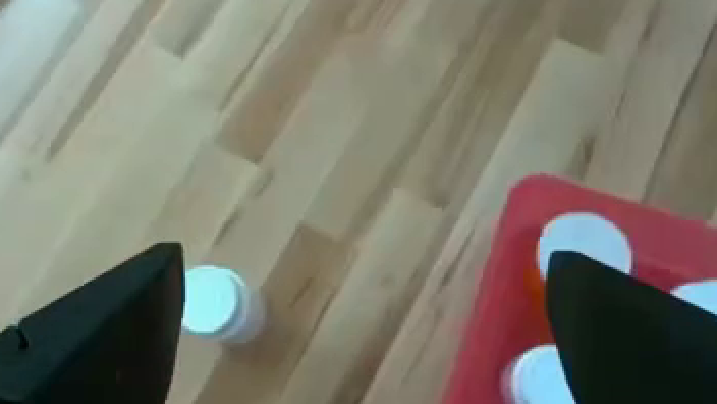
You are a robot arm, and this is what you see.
The spot at pixel (328,25) is farther from the camera than the single white-capped pill bottle @ (214,303) by 12.0 cm.
From where the picture was taken, the spot at pixel (347,174) is about 43.6 cm away.
The segment joining the single white-capped pill bottle @ (214,303) and the spot at pixel (288,123) has a length of 15.0 cm.
